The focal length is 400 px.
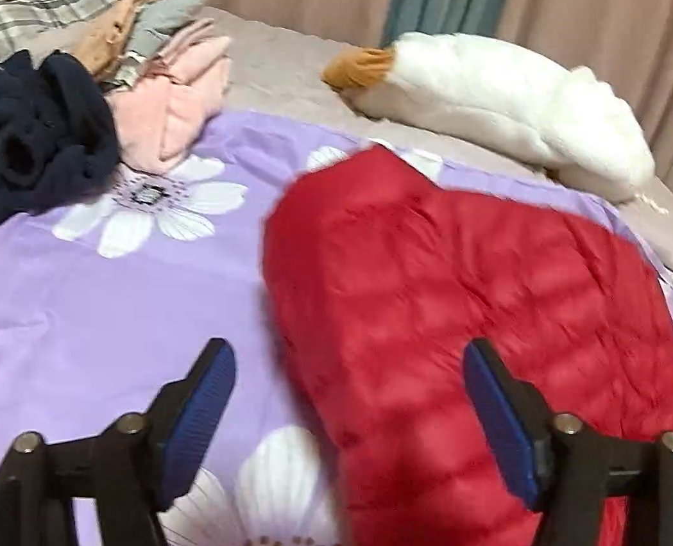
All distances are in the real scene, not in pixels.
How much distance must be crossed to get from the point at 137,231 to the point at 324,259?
26.7 cm

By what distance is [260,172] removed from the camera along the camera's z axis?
52.1 cm

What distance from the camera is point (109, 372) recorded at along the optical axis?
26.4 cm

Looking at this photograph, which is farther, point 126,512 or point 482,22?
point 482,22

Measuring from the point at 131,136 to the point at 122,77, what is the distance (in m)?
0.09

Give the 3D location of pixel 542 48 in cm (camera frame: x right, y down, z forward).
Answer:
(66.3, -71.6, 99.1)

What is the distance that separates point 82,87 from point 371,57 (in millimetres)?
428

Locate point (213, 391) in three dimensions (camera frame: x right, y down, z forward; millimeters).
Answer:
(-32, 32, 98)

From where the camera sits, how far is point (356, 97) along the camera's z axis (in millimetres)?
652

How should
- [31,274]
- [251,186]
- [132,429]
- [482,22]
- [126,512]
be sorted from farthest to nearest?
1. [482,22]
2. [251,186]
3. [31,274]
4. [132,429]
5. [126,512]

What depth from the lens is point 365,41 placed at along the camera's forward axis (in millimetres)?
1091

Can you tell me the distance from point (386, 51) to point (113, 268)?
493 mm

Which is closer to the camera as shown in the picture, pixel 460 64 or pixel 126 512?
pixel 126 512

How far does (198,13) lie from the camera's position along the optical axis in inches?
21.29

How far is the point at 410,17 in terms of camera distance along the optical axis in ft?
3.33

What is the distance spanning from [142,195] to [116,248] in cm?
10.5

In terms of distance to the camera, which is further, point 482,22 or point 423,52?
point 482,22

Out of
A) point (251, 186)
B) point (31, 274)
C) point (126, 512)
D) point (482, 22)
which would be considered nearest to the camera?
point (126, 512)

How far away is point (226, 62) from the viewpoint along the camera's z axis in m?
0.58

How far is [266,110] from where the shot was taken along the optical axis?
566mm

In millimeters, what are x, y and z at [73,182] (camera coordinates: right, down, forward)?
(-309, -98, 377)

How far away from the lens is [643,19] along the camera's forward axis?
32.25 inches

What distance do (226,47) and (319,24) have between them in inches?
26.35
